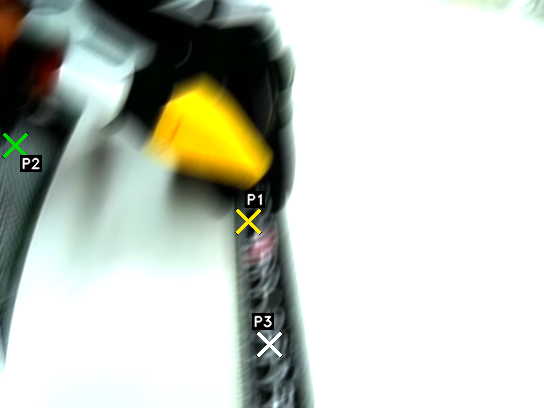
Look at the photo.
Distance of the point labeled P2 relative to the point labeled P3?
Around 258 millimetres.
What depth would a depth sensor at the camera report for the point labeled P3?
Close to 121 millimetres.
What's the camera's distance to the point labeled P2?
It's roughly 237 millimetres from the lens.
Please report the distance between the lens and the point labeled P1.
Somewhere near 166 millimetres.
